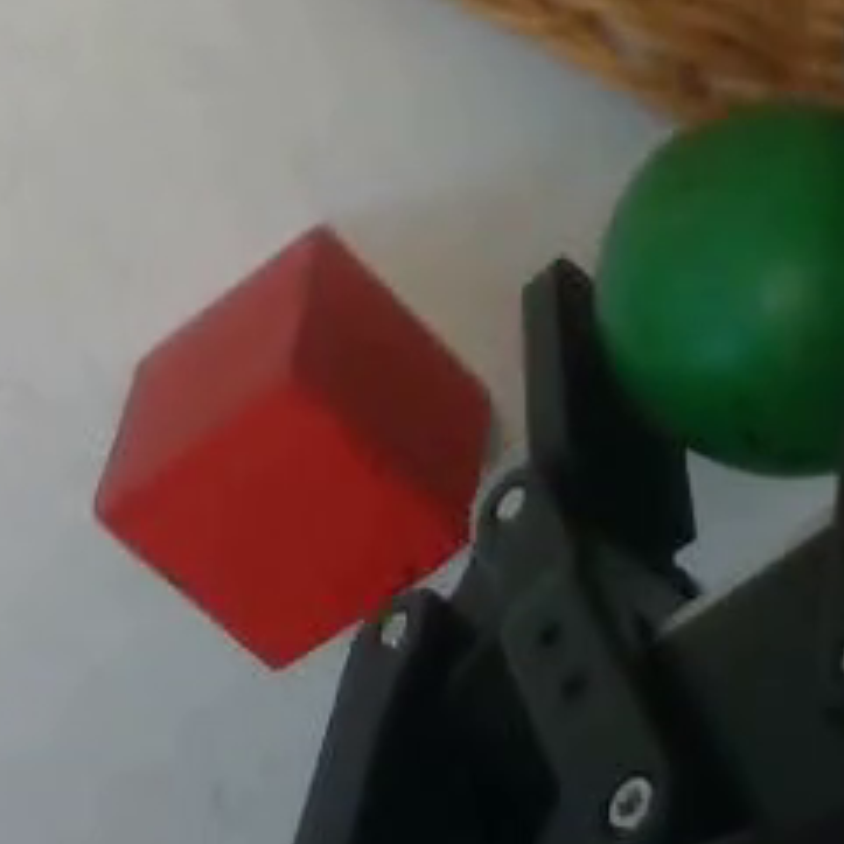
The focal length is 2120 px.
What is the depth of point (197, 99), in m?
0.379
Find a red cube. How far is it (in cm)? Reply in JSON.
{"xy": [306, 432], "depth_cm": 36.0}
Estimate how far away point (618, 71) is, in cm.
30.4
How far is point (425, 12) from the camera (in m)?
0.367
